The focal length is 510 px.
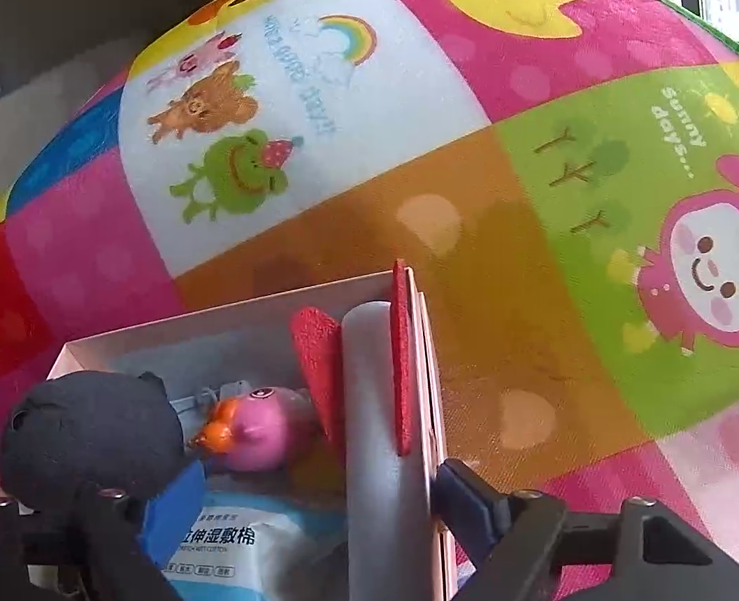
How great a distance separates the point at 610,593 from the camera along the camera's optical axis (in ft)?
0.185

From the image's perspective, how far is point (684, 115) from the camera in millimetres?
257

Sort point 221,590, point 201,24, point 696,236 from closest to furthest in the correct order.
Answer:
point 221,590 < point 696,236 < point 201,24

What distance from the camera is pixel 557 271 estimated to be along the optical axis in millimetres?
265

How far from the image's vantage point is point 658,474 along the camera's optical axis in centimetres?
20.1

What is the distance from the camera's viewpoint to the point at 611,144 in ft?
0.854

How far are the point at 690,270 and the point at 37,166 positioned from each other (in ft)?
1.392

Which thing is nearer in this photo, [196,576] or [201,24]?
[196,576]

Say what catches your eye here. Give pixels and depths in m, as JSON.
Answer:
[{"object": "soft mat", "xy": [554, 187], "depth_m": 0.265}, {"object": "pink toy", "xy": [264, 429], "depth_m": 0.197}]

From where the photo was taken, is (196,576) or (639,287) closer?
(196,576)

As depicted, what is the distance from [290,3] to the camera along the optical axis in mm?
325

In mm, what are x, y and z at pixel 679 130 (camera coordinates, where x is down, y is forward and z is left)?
(-102, 256, -183)

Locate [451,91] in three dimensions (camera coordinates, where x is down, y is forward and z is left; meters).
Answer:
(-0.117, 0.274, -0.048)

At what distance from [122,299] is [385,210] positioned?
16.5 centimetres

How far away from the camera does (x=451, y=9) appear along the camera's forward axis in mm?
295

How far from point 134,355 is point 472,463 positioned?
181mm

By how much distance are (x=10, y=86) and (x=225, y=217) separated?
1.008 meters

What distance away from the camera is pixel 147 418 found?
194mm
